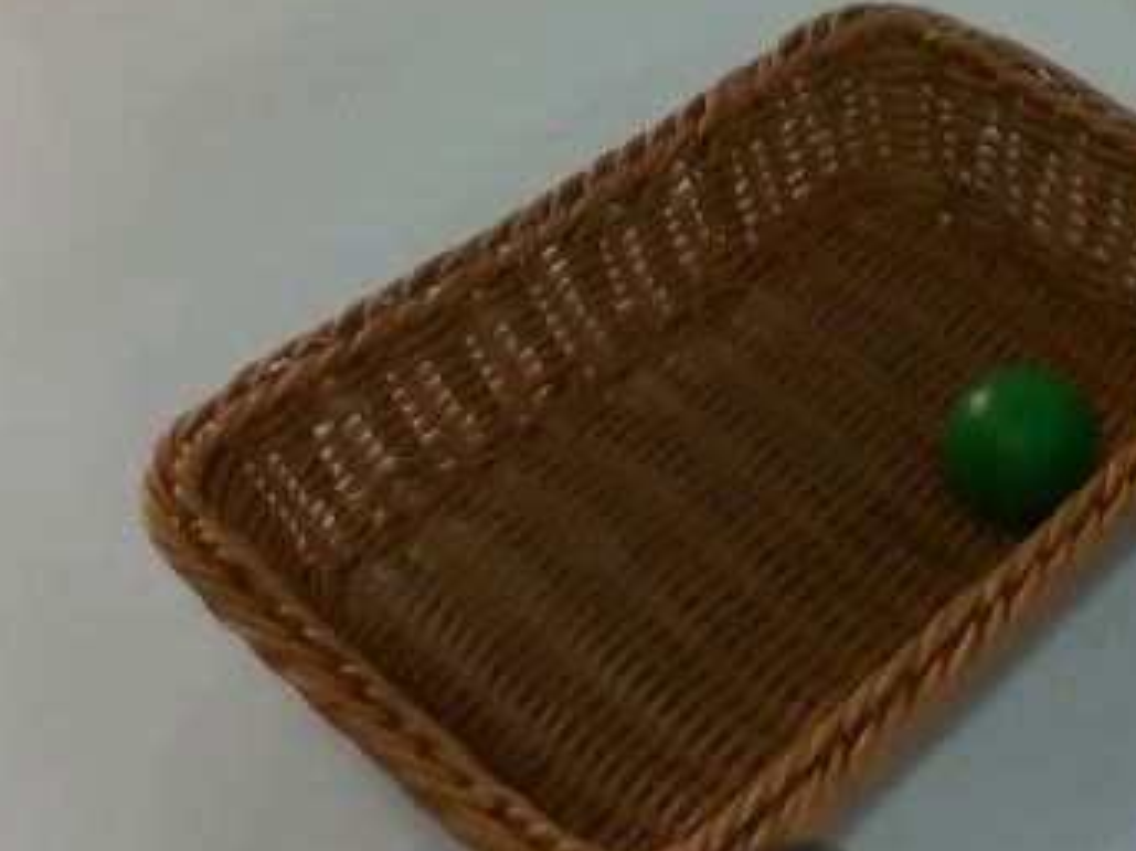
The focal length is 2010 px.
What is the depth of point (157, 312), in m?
0.61
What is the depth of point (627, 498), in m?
0.57
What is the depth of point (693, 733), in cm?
52.4
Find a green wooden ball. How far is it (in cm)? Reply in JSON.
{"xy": [1021, 432], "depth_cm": 54.5}
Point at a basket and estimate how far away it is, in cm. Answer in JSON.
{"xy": [587, 524], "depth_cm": 56.4}
